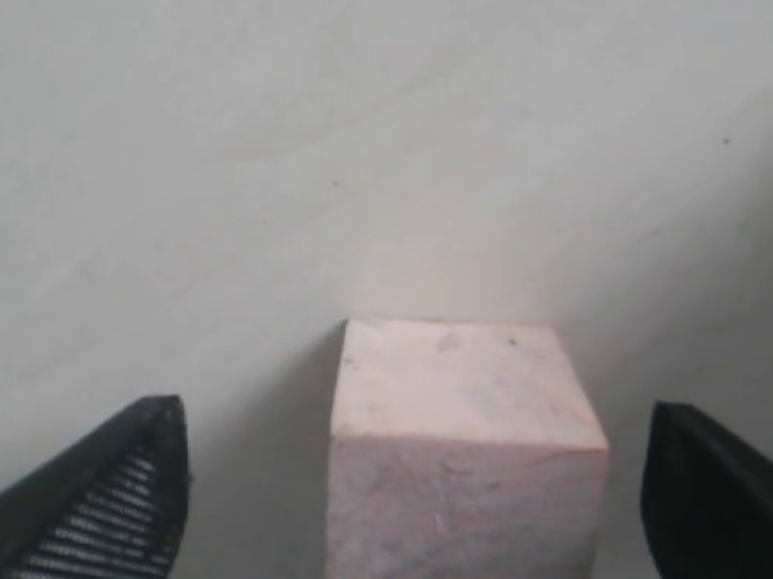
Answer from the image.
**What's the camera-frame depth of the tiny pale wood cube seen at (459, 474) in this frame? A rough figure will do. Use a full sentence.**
The distance between the lens and the tiny pale wood cube seen at (459, 474) is 0.10 m.

